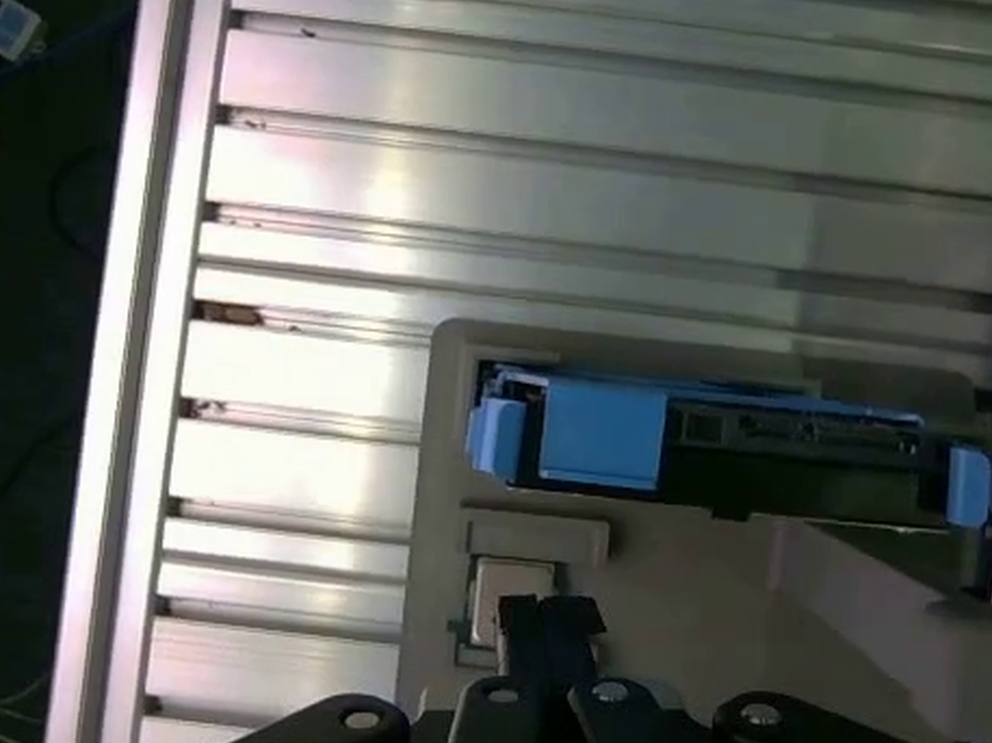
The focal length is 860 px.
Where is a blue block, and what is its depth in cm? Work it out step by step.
Pixel: (971, 468)
Edge pixels: (969, 447), (969, 527)
Size in pixels = 527 − 447 = 80 px
Actual size ≈ 1.7 cm
Distance = focal length × actual size / size in pixels = 860 × 1.7 / 80 = 18.3 cm
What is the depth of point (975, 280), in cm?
34.9
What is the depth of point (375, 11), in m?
0.354
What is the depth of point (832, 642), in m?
0.334
